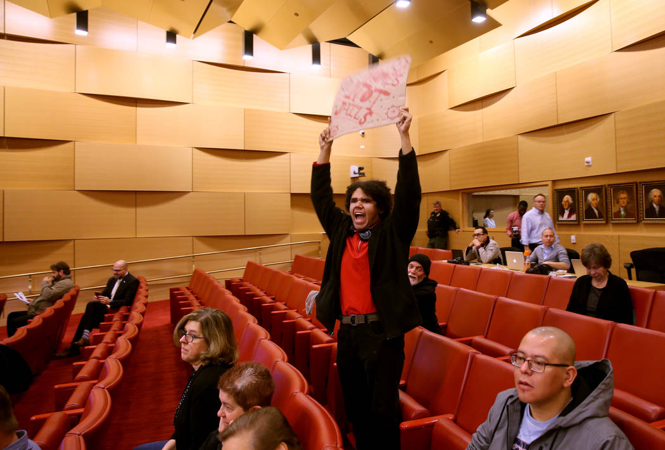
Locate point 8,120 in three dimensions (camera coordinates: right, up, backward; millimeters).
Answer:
(-4454, 1432, -5758)

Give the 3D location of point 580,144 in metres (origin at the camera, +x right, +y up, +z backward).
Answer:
(3.30, 1.07, -5.58)

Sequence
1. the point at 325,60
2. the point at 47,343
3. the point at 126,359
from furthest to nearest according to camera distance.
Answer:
1. the point at 325,60
2. the point at 47,343
3. the point at 126,359

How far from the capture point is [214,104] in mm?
7047

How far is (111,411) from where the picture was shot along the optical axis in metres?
1.54

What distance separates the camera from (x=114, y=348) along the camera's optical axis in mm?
2447

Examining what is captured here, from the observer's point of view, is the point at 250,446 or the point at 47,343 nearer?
the point at 250,446

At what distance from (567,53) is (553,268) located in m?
3.66

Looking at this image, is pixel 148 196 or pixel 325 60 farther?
pixel 325 60

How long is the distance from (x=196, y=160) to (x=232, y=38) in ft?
7.20

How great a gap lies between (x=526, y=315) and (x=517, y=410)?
1.27 meters

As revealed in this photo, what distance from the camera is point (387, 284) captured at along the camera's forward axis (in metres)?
1.35

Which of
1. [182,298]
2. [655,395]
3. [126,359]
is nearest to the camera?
[655,395]

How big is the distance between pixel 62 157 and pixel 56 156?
0.07m

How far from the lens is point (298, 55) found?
7668 mm

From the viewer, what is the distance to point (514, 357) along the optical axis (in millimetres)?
1133

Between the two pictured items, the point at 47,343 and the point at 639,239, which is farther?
the point at 639,239

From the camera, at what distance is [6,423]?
44.5 inches

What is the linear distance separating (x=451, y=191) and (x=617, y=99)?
2.91 m

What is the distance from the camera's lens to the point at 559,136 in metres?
5.86

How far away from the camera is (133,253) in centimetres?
648

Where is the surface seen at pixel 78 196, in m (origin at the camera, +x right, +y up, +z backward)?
(-3.75, 0.42, -6.18)

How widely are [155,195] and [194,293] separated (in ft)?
7.86
